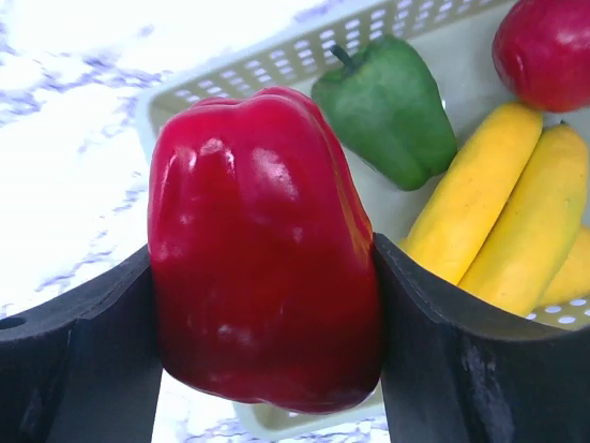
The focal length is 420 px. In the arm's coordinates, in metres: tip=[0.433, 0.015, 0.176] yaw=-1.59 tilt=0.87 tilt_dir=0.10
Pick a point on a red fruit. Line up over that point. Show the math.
Red fruit: pixel (561, 50)
Spot straight below the gripper: (314, 212)
Offset right in the image: about 0.136 m
Offset up in the image: about 0.088 m
Image right, in the arm's axes = (cos(yaw), sin(yaw)) = (cos(-1.59), sin(-1.59)) = (-0.019, -1.000)
Image up, in the arm's axes = (-sin(yaw), cos(yaw)) = (1.000, -0.019)
Move = offset right * image right + offset up * image up = 0.136 * (-0.019, -1.000) + 0.088 * (1.000, -0.019) = (0.085, -0.138) m
New position = tip + move = (0.433, 0.015) + (0.085, -0.138) = (0.518, -0.123) m
Distance to move = sqrt(0.085^2 + (-0.138)^2) = 0.162 m
Lined up to begin with (within 0.02 m)? 0.162 >= 0.02, so no
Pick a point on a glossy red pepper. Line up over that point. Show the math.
Glossy red pepper: pixel (261, 231)
Spot straight below the gripper: (314, 212)
Offset right in the image: about 0.007 m (measured parallel to the ground, though from here the point appears left of the landing spot)
Offset up in the image: about 0.010 m (measured parallel to the ground, though from here the point appears below the landing spot)
Image right, in the arm's axes = (cos(yaw), sin(yaw)) = (cos(-1.59), sin(-1.59)) = (-0.019, -1.000)
Image up, in the arm's axes = (-sin(yaw), cos(yaw)) = (1.000, -0.019)
Move = offset right * image right + offset up * image up = 0.007 * (-0.019, -1.000) + 0.010 * (1.000, -0.019) = (0.010, -0.007) m
New position = tip + move = (0.433, 0.015) + (0.010, -0.007) = (0.443, 0.008) m
Distance to move = sqrt(0.010^2 + (-0.007)^2) = 0.012 m
Lined up to begin with (within 0.02 m)? 0.012 < 0.02, so yes
